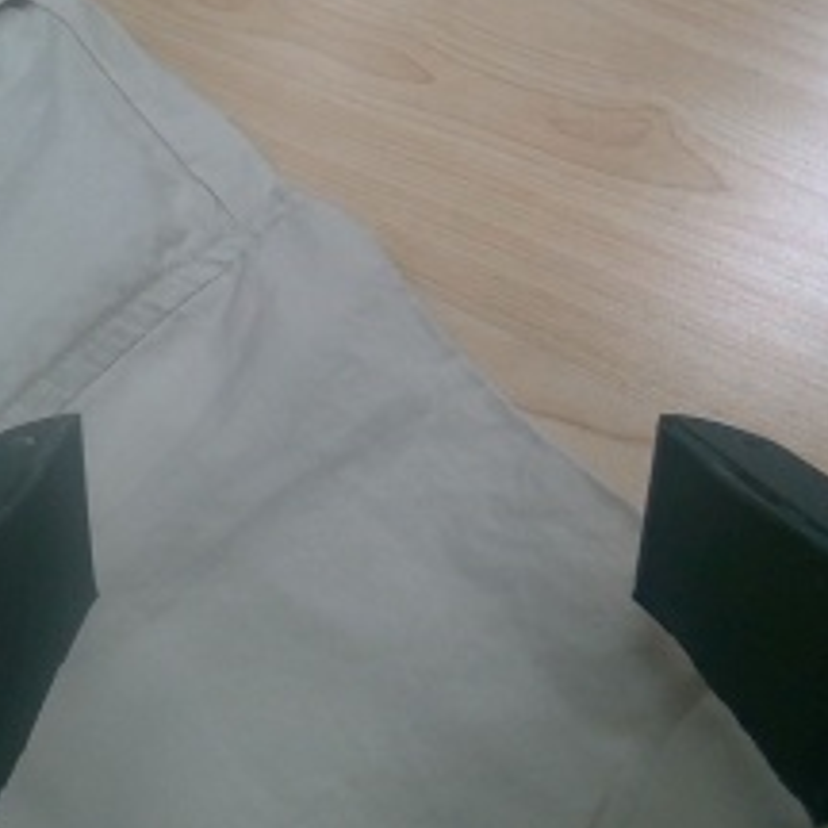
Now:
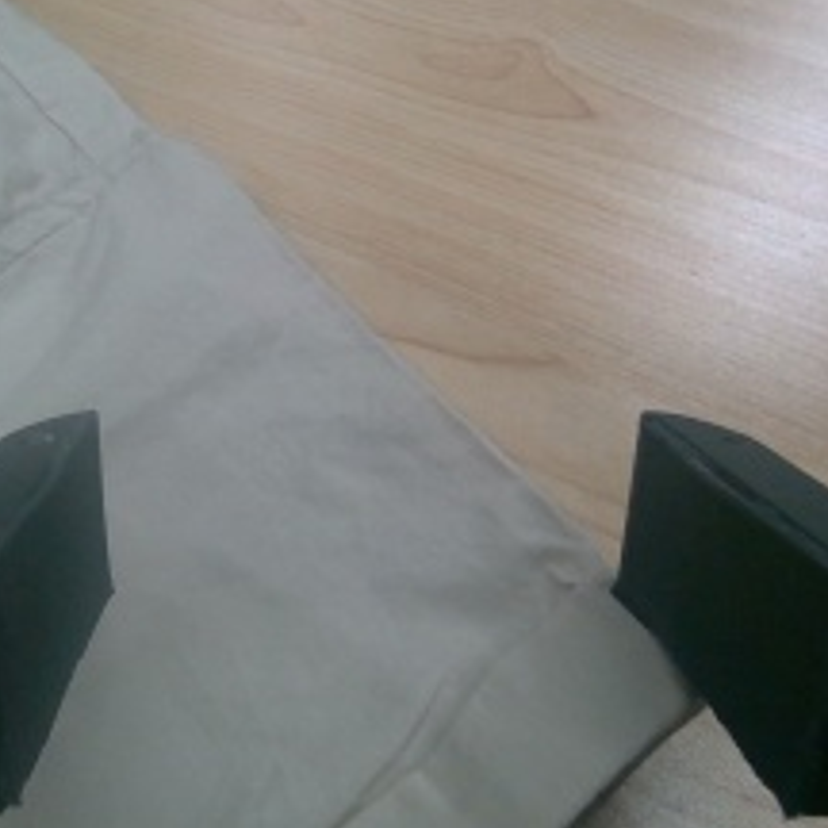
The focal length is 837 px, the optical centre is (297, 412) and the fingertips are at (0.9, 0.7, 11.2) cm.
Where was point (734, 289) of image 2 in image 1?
out of view
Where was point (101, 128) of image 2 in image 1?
[242, 185]
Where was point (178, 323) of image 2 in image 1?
[328, 391]
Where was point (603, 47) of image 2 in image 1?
[732, 116]
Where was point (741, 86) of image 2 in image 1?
out of view
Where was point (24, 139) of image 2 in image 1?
[169, 194]
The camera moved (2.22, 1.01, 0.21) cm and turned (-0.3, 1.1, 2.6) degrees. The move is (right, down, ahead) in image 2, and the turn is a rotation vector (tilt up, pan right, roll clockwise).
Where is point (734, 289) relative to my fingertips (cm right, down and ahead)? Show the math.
Match in image 1: out of view, so can't triangulate
Depth ≈ 14.5 cm
Right of the camera = (x - centre x) × depth / focal length = (734 - 297) × 14.5 / 837 = 7.6 cm
Down from the camera = (y - centre y) × depth / focal length = (289 - 412) × 14.5 / 837 = -2.1 cm
From the fingertips = (right, down, depth) - fingertips = (7.6, -2.1, 14.5) - (0.9, 0.7, 11.2) = (6.7, -2.8, 3.3) cm
Is that point where the fingertips would close? no
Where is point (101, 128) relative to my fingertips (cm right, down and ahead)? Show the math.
Match in image 1: (242, 185)
Lens distortion: small
Corrected for the turn = (242, 185) rotated by (0.3, -1.1, -2.6) degrees = (215, 183)
Shift in x = 215 - 101 = 114 px
Pixels from centre = 215 - 297 = -82 px
Depth = (focal length × move right - pixels from centre × move ahead) / shift = (837 × 2.22 - (-82) × 0.21) / 114 = (1858.14 - (-17.22)) / 114 = 1875.36 / 114 = 16.5 cm
Right of the camera = (x - centre x) × depth / focal length = (101 - 297) × 16.5 / 837 = -3.9 cm
Down from the camera = (y - centre y) × depth / focal length = (128 - 412) × 16.5 / 837 = -5.6 cm
From the fingertips = (right, down, depth) - fingertips = (-3.9, -5.6, 16.5) - (0.9, 0.7, 11.2) = (-4.8, -6.3, 5.3) cm
Is that point where the fingertips would close? no
